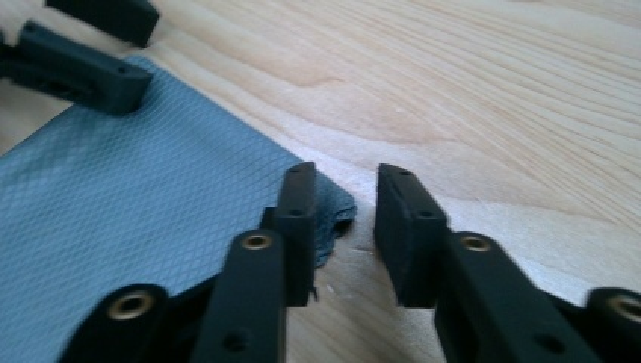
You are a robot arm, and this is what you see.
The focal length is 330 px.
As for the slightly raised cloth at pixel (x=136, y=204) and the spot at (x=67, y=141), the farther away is the spot at (x=67, y=141).
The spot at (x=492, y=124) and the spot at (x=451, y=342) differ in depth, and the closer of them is the spot at (x=451, y=342).
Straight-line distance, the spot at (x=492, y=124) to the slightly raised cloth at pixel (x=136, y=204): 131mm.
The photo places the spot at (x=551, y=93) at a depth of 132mm.
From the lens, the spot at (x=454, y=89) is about 136mm away.
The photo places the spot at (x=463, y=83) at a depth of 137mm.
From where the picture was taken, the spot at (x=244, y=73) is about 150mm away.
